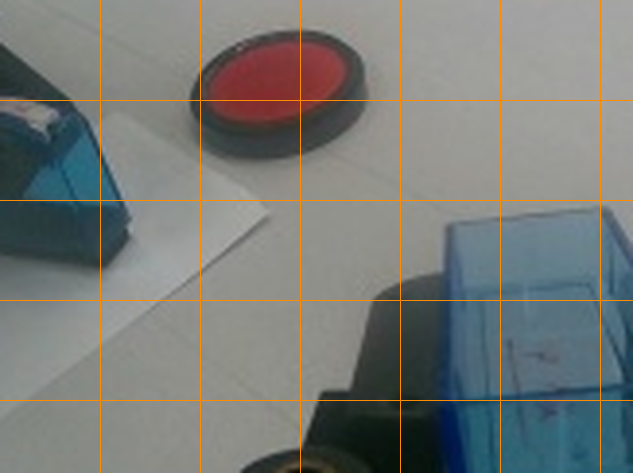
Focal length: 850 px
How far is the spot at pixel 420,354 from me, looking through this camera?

8.8 cm

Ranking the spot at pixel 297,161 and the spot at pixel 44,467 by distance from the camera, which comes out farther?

the spot at pixel 297,161

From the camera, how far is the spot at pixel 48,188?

29.2 cm

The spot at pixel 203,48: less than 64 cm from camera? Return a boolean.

true

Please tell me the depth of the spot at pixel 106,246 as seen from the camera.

30.2 cm

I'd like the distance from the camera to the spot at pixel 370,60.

36.4 cm

